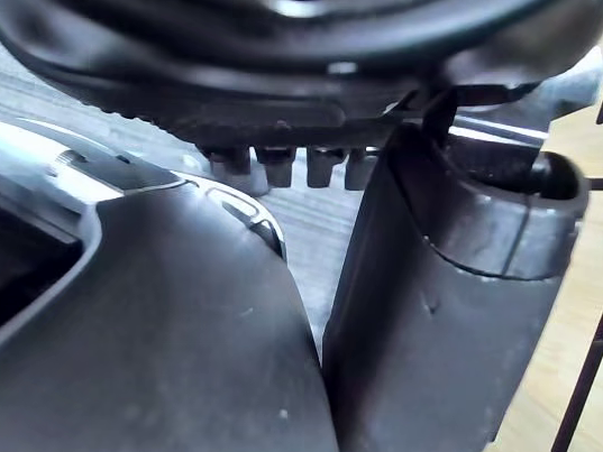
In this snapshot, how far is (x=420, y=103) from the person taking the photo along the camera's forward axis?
5.6 cm

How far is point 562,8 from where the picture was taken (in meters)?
0.04

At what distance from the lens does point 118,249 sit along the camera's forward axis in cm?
7.7

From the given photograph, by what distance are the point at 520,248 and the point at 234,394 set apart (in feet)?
0.19

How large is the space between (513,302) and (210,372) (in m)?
0.06

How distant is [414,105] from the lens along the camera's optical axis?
5.6 centimetres

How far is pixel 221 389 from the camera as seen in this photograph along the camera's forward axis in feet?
0.22

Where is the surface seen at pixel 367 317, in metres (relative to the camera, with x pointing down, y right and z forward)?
(0.017, 0.012, 0.062)

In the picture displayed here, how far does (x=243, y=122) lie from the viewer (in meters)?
0.07

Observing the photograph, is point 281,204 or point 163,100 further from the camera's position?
point 281,204

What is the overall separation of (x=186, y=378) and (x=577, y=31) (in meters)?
0.08

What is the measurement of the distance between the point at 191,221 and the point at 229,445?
0.06 m

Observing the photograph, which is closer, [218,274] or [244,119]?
[244,119]

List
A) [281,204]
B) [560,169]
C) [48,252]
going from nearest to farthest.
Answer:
[560,169] < [48,252] < [281,204]

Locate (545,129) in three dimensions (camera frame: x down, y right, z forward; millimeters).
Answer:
(-15, 38, 51)

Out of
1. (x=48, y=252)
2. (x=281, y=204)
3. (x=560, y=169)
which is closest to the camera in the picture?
(x=560, y=169)

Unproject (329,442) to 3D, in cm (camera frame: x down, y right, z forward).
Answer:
(4.4, 0.6, 6.7)

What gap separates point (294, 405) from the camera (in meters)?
0.07

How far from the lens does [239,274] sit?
0.09 metres

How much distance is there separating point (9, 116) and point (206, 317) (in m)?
0.71

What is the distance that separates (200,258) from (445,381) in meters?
0.06

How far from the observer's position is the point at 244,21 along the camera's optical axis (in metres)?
0.04

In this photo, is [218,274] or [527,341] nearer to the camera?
[527,341]
